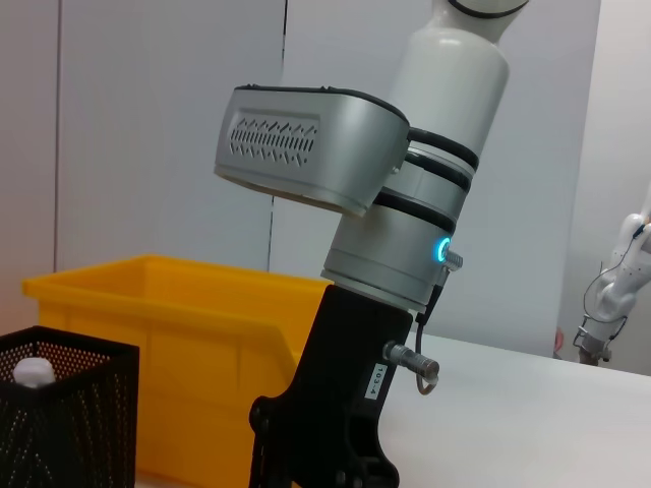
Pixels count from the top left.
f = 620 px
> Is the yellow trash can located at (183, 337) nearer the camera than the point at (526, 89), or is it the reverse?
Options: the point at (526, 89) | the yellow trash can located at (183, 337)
the yellow trash can located at (183, 337)
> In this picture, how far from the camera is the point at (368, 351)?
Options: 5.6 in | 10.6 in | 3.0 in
10.6 in
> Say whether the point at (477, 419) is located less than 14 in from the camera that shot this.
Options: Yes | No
No
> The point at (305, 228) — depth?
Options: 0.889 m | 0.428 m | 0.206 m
0.889 m
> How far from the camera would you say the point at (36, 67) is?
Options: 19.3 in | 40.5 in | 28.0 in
19.3 in
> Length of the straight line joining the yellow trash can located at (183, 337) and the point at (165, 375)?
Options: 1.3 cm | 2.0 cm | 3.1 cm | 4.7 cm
3.1 cm
